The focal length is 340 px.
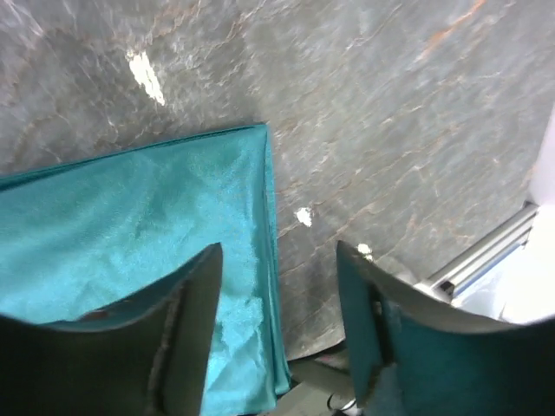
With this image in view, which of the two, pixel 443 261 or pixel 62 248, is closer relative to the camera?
pixel 62 248

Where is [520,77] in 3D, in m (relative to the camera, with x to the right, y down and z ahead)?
(0.235, -0.130, 0.332)

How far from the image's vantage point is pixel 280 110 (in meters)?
0.202

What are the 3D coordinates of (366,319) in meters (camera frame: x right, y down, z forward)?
(0.025, 0.033, 0.100)

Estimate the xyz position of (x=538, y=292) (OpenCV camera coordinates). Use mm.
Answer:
(442, 144, 581)

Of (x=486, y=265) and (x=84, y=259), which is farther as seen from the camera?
(x=486, y=265)

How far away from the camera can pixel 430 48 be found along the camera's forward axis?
0.247m

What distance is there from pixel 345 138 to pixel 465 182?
19.4 cm

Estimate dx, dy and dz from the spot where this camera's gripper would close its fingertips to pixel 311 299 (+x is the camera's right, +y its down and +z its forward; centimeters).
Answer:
(2.8, 6.1, 15.2)

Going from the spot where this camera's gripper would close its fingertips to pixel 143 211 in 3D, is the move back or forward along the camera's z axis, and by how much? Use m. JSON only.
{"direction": "forward", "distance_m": 0.030}

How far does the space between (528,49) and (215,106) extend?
1.043 feet

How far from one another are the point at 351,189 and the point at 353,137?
0.140 ft

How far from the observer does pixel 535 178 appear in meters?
0.465

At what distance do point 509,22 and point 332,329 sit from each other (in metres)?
0.320

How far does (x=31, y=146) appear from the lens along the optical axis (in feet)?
0.472

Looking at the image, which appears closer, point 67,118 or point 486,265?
point 67,118

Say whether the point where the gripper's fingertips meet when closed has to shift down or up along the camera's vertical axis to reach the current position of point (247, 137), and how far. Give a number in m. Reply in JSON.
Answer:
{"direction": "up", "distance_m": 0.059}

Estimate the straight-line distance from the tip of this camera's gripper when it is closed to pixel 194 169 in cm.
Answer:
7.0

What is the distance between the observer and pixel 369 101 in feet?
0.780

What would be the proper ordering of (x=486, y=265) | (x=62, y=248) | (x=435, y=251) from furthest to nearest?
(x=486, y=265) → (x=435, y=251) → (x=62, y=248)

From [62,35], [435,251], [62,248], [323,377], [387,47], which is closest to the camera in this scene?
[62,35]

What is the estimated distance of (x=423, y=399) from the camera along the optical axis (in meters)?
0.064

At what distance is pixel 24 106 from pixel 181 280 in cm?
10.4

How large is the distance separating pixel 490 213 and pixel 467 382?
45.0cm

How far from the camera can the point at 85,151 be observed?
0.510ft

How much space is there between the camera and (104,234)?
173mm

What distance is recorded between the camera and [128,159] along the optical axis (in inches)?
6.49
